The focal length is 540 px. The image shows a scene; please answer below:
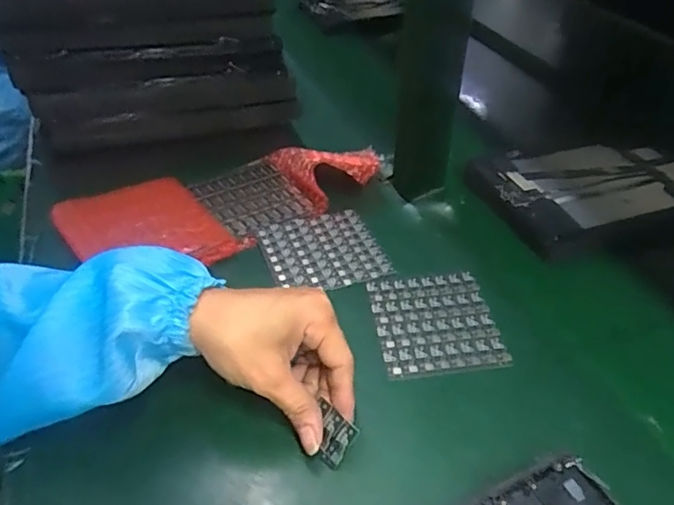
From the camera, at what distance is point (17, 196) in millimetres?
860

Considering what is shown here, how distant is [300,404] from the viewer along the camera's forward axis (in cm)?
33.3

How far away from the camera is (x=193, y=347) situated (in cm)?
33.6

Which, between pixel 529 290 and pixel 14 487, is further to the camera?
pixel 529 290

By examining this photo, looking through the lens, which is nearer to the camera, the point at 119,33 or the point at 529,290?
the point at 529,290

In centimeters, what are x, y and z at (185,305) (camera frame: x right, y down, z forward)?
(-8.8, 3.1, 32.5)

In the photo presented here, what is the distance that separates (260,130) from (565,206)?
0.339 m

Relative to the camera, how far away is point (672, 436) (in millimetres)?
358

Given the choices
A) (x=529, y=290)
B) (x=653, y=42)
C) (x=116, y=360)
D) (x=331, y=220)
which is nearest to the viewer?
(x=116, y=360)

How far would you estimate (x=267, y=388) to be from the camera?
326 mm

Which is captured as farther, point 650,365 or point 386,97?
point 386,97

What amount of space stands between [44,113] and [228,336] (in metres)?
0.326

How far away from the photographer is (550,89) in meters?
0.866

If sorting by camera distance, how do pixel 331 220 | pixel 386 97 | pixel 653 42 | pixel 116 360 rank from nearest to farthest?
pixel 116 360 < pixel 331 220 < pixel 386 97 < pixel 653 42

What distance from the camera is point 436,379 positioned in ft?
1.274

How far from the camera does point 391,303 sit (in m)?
0.444

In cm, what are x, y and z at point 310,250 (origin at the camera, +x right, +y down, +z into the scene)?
(-2.4, -0.2, 49.6)

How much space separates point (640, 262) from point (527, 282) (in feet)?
0.379

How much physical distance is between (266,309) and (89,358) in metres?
0.103

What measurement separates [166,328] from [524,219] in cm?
35.0

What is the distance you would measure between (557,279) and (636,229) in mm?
104

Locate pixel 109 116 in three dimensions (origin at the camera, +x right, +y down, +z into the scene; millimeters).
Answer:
(-224, -134, 554)

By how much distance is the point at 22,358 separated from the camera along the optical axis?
32.7 centimetres
